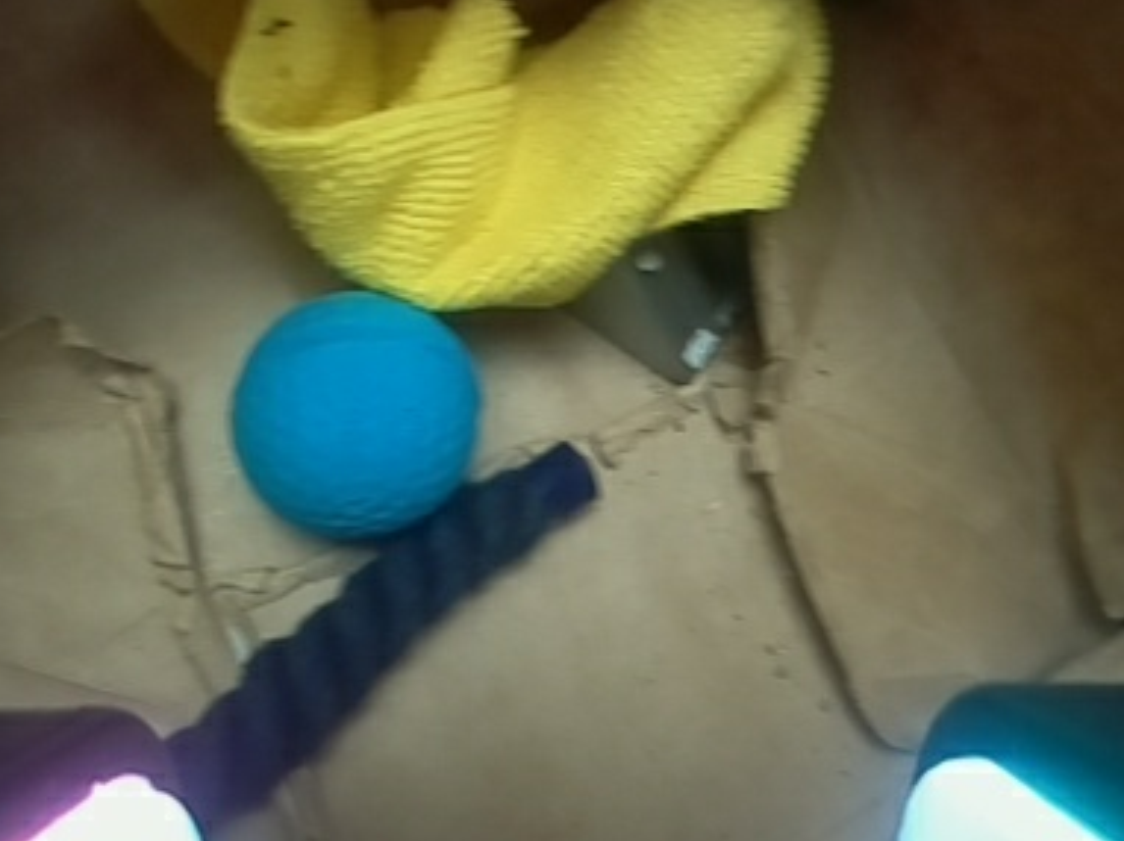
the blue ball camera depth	15.7 centimeters
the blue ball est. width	4.0 centimeters
